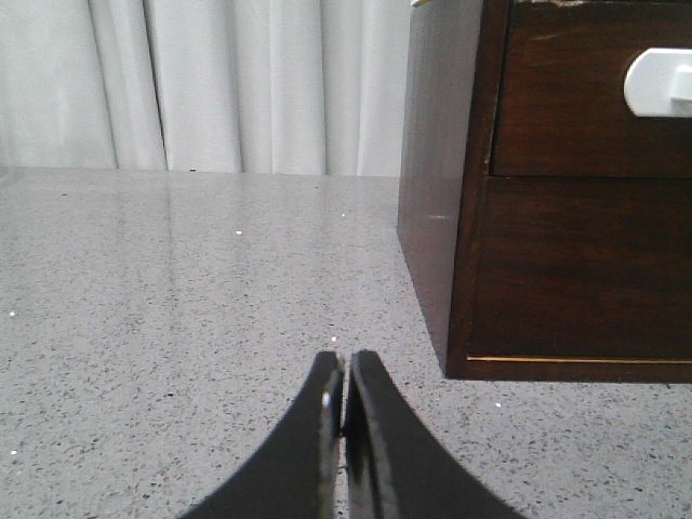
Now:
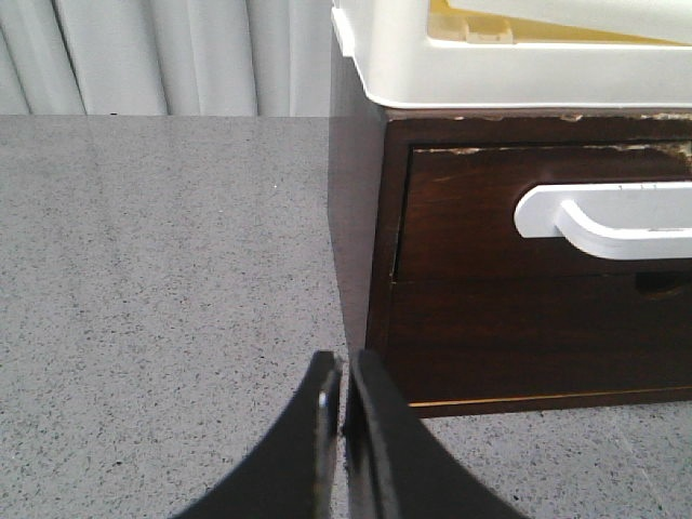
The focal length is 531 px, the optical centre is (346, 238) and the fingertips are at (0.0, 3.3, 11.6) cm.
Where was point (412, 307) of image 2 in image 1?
[509, 212]
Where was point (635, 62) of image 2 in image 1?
out of view
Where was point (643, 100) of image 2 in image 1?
out of view
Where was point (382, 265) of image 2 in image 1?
[477, 149]
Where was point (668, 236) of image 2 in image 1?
out of view
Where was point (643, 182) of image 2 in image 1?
out of view
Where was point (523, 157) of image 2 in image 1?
[633, 13]
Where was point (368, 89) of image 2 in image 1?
out of view
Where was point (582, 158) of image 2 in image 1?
out of view
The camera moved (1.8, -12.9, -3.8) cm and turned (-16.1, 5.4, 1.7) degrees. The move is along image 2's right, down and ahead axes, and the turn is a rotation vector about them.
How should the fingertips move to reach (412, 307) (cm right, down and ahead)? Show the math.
Match in image 1: (509, 212)
Lens distortion: small
With the camera's turn undone = (509, 212) rotated by (16.1, -5.4, -1.7) degrees = (460, 54)
Shift in y = 54 - 307 = -253 px
Pixels from centre = 54 - 238 = -184 px
Depth = (focal length * move down - pixels from centre * move ahead) / shift = (531 * (-12.9) - (-184) * (-3.8)) / (-253) = (-6849.9 - 699.2) / (-253) = -7549.1 / (-253) = 29.8 cm
Right of the camera = (x - centre x) * depth / focal length = (412 - 346) * 29.8 / 531 = 3.7 cm
Down from the camera = (y - centre y) * depth / focal length = (307 - 238) * 29.8 / 531 = 3.9 cm
From the fingertips = (right, down, depth) - fingertips = (3.7, 3.9, 29.8) - (0.0, 3.3, 11.6) = (3.7, 0.6, 18.2) cm
Between the fingers? no
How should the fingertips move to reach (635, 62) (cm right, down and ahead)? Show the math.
Match in image 1: out of view, so can't triangulate
Estimated depth: about 23.8 cm
Right of the camera: about 12.8 cm
Down from the camera: about -7.8 cm
From the fingertips = (right, down, depth) - fingertips = (12.8, -7.8, 23.8) - (0.0, 3.3, 11.6) = (12.8, -11.1, 12.2) cm
Between the fingers? no
